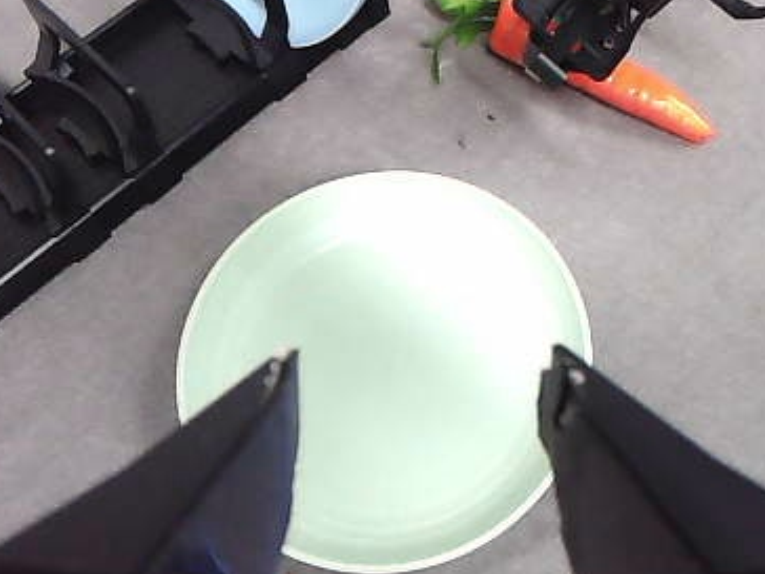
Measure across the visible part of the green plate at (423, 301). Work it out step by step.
Actual size ≈ 19.7 cm
Edges: (273, 211), (514, 520)
Size in pixels = √((514 − 273)² + (520 − 211)²) = 392 px
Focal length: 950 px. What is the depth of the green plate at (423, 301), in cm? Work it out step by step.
Depth = focal length × actual size ÷ size in pixels = 950 × 19.7 ÷ 392 = 47.7 cm
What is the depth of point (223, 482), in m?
0.09
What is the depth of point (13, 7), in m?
0.62
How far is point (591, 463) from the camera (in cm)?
10.5
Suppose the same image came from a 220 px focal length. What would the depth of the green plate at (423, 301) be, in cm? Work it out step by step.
Depth = focal length × actual size ÷ size in pixels = 220 × 19.7 ÷ 392 = 11.1 cm
